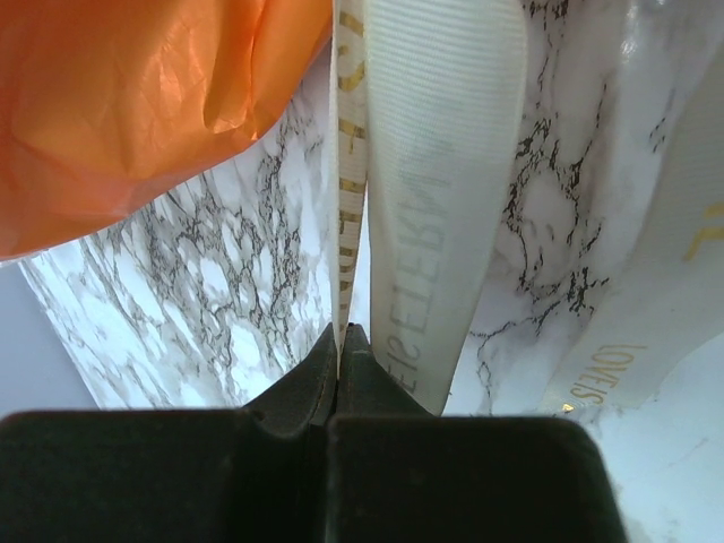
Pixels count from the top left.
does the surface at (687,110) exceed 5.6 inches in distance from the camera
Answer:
No.
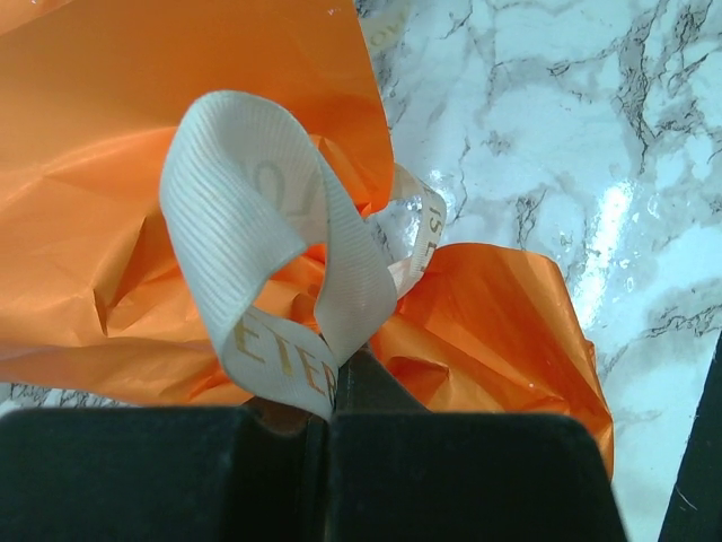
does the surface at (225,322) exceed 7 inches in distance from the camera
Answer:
No.
